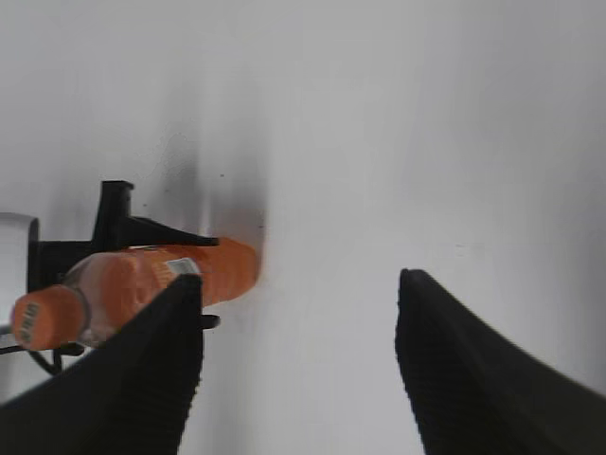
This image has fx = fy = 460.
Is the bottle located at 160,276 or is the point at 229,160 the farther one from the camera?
the point at 229,160
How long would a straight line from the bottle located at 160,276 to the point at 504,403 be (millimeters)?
256 mm
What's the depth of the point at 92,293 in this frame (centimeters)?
25.5 cm
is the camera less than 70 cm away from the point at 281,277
yes
